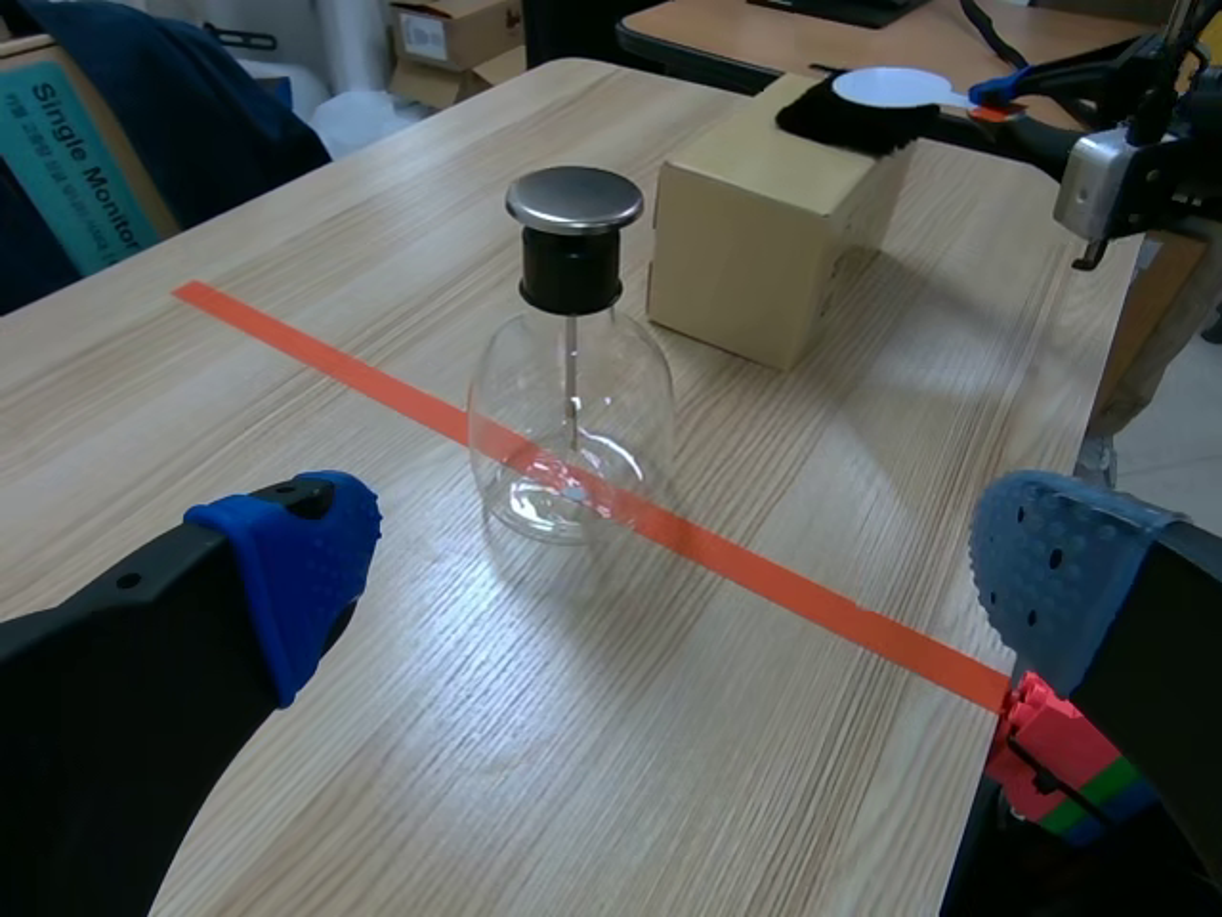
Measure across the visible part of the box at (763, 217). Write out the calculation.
Actual size ~ 12.7 cm
Opposite edges: (684, 332), (814, 144)
Apparent size = sqrt((814 - 684)**2 + (332 - 144)**2) = 229 px
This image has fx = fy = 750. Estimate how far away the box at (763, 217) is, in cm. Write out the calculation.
Depth = focal length * actual size / apparent size = 750 * 12.7 / 229 = 41.6 cm
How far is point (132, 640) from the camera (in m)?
0.069
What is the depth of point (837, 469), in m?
0.390
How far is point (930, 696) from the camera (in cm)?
30.2
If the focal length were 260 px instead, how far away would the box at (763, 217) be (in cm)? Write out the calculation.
Depth = focal length * actual size / apparent size = 260 * 12.7 / 229 = 14.4 cm
